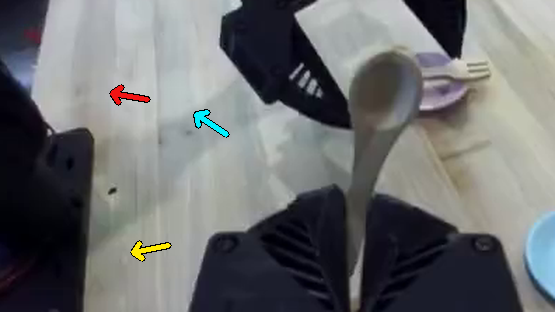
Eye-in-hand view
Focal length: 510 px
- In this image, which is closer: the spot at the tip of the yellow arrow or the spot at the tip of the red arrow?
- The spot at the tip of the yellow arrow
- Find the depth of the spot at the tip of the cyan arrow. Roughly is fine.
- ~20 inches
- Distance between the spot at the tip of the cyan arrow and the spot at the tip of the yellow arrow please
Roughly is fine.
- ~6 inches
